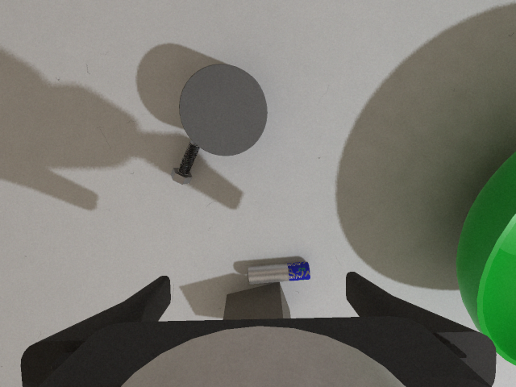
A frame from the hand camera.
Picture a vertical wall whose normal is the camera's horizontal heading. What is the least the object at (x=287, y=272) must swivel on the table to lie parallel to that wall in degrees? 6 deg
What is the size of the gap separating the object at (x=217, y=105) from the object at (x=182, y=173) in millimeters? 8 mm
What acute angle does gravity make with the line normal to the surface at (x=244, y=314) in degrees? 90 deg
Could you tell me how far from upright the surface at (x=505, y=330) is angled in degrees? 26 deg
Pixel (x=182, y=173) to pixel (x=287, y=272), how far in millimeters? 112 mm
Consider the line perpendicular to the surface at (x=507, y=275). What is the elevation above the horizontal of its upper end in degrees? 58 deg
